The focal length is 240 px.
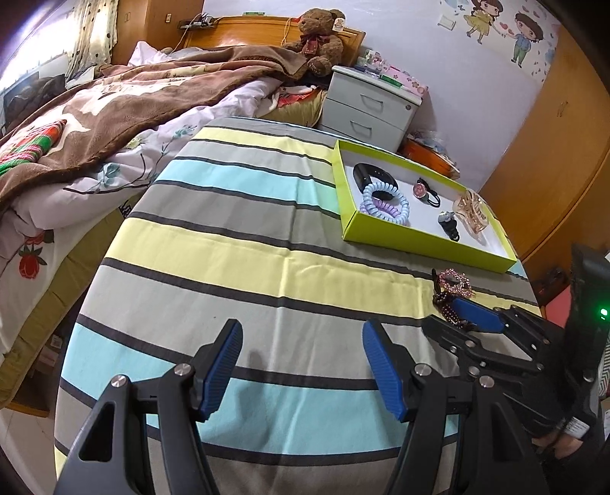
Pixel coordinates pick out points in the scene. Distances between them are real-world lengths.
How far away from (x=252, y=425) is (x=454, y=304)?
0.193 metres

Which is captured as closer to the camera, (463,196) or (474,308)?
(474,308)

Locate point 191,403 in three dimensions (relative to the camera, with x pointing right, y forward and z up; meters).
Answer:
(-0.036, 0.061, -0.047)

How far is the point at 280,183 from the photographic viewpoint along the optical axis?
23.5cm

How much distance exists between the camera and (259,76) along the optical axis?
600mm

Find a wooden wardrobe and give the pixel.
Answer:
[553,152]

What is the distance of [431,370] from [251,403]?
0.098m

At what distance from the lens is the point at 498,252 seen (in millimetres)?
268

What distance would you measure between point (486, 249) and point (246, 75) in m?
0.816

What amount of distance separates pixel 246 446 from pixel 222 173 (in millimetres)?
241

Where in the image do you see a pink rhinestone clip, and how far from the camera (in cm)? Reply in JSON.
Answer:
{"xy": [453, 282], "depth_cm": 20.3}

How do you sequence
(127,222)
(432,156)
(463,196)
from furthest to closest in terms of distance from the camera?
1. (432,156)
2. (463,196)
3. (127,222)

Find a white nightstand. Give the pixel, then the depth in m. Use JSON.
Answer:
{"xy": [374, 110], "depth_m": 0.808}

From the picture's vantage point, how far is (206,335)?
0.435 ft

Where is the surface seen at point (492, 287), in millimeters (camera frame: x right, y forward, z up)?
(248, 229, -33)

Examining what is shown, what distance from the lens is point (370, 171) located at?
0.285 m

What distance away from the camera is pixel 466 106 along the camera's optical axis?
0.867 metres

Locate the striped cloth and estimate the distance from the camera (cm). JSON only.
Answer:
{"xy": [248, 248], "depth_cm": 17.9}

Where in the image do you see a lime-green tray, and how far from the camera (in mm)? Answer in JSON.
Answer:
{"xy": [419, 243], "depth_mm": 206}

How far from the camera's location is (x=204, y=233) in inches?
6.95

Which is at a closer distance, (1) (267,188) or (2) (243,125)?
(1) (267,188)

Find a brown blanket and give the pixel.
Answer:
[114,107]

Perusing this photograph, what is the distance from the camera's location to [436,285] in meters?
0.197
